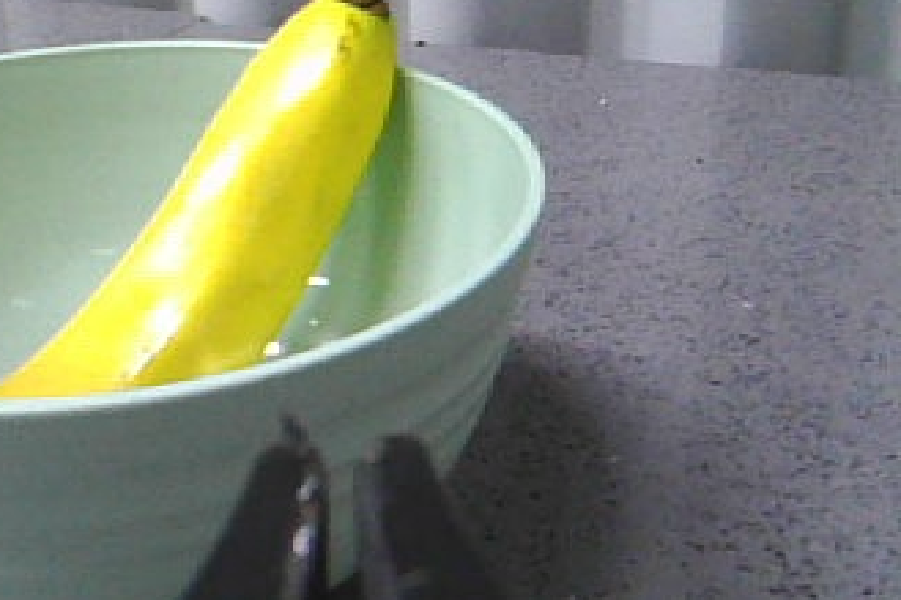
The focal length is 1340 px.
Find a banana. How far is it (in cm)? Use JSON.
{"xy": [231, 217], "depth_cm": 33.3}
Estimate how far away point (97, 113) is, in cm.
38.5
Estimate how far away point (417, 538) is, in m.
0.094
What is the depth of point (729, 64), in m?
0.662
